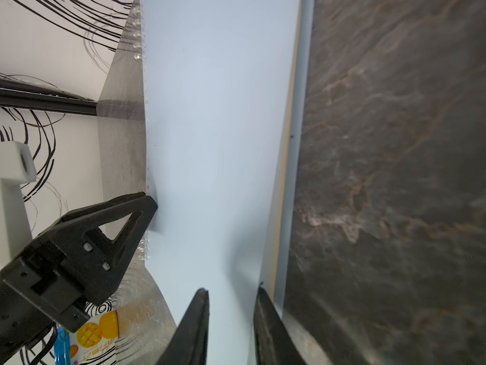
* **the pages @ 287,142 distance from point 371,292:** 57 millimetres
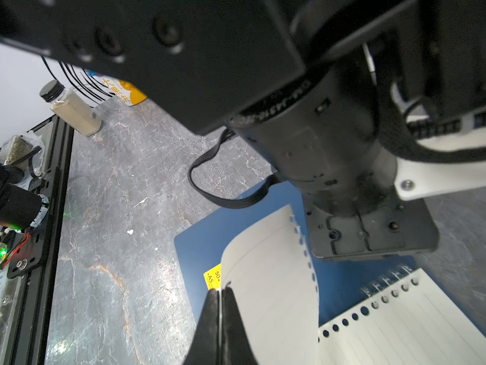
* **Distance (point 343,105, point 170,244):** 252 millimetres
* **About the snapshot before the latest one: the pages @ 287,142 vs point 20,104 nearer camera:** the pages @ 287,142
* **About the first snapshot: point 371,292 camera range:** 69 millimetres
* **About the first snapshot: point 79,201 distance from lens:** 543 millimetres
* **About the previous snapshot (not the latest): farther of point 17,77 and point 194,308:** point 17,77
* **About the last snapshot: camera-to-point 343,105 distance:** 68 millimetres
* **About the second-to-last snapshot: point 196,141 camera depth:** 127 millimetres
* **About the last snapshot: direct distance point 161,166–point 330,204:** 277 millimetres
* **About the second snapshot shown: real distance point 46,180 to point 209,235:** 377 millimetres
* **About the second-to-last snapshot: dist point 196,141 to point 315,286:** 96 millimetres
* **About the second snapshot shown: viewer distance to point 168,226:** 274 millimetres
